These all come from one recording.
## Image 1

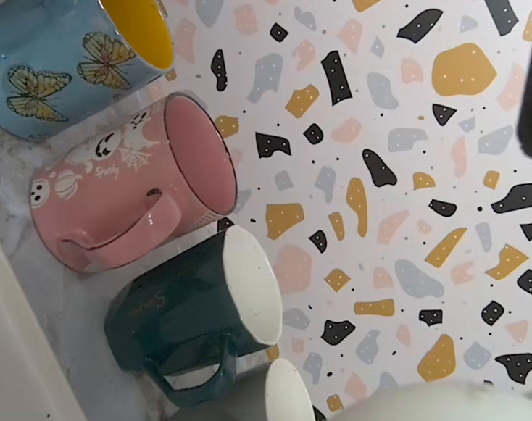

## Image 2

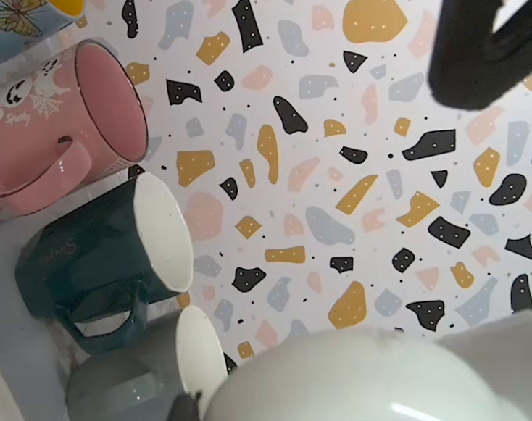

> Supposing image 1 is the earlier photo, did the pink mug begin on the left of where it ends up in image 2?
no
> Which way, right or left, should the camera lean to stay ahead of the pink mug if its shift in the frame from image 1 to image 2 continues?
left
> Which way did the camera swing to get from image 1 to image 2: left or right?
right
